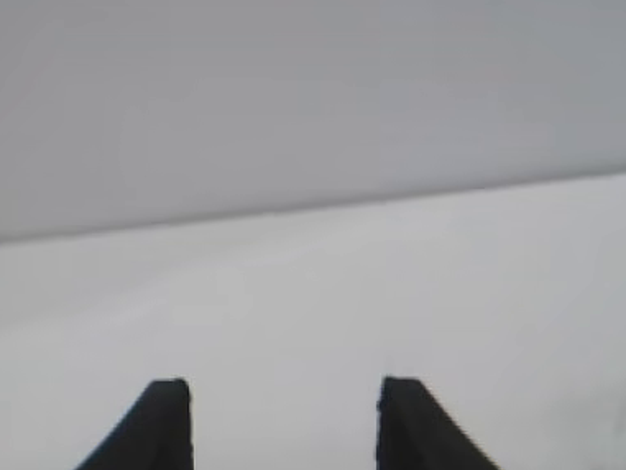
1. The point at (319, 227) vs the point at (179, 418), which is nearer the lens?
the point at (179, 418)
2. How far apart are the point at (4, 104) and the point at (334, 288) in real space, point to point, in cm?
24.1 cm
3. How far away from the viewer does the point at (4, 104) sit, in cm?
53.9 cm
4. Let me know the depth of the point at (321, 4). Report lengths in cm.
50.8 cm
